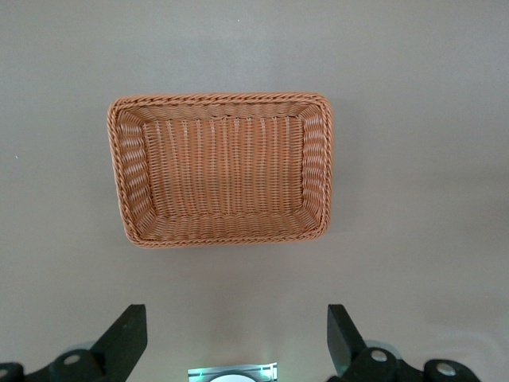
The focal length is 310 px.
so is the brown wicker basket at <216, 169> left of the tool tip or what
(yes/no) Answer: yes
I'd like the distance from the camera to the brown wicker basket at <216, 169>. Answer: 21.4 inches
